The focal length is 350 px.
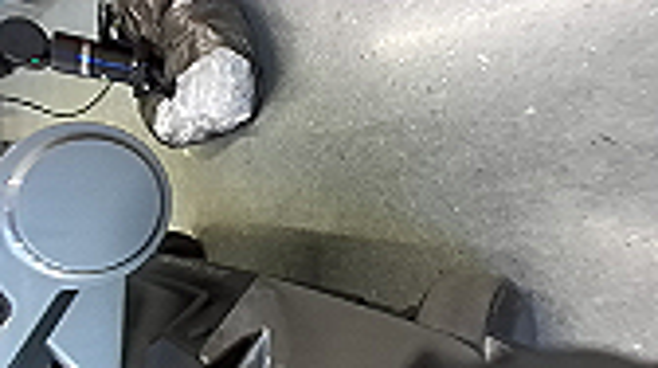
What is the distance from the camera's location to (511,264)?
348mm

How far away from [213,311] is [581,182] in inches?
13.45

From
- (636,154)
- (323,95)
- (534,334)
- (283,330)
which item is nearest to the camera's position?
(283,330)

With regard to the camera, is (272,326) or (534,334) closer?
(272,326)

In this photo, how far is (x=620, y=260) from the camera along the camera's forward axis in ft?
0.97

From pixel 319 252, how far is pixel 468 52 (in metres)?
0.32

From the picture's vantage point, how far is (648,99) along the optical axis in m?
0.28

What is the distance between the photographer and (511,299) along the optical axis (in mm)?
285

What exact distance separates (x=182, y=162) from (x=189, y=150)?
0.04 m

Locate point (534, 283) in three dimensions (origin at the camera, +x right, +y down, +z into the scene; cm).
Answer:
(19.7, 9.5, 33.6)

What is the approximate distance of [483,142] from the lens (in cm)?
36.1

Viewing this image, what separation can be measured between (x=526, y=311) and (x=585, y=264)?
7.0cm

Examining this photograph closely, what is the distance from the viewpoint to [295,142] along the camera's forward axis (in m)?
0.53

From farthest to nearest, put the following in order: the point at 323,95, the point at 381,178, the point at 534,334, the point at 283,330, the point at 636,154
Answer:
the point at 323,95 → the point at 381,178 → the point at 534,334 → the point at 636,154 → the point at 283,330

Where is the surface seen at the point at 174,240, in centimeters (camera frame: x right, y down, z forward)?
(-28.8, 10.7, 66.4)

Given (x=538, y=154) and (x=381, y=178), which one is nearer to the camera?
(x=538, y=154)

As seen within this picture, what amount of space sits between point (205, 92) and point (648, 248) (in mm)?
537

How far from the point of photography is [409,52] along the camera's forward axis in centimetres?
41.0

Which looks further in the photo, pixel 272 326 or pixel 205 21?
pixel 205 21

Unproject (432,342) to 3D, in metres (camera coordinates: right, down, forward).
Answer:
(0.066, 0.100, 0.223)

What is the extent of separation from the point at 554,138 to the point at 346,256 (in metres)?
0.28

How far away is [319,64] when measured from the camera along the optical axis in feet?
1.62

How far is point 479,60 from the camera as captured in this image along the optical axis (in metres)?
0.36
